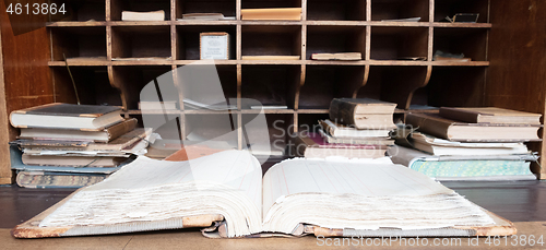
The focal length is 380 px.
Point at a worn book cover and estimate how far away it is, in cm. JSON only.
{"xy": [490, 116], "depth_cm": 69.6}
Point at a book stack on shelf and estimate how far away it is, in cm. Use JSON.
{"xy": [471, 144], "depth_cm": 69.9}
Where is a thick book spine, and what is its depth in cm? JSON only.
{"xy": [429, 125], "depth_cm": 77.0}
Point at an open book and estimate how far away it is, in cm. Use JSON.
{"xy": [265, 199], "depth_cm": 44.9}
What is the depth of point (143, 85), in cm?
103.2
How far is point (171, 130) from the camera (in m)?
1.062
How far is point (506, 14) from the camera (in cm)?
79.6
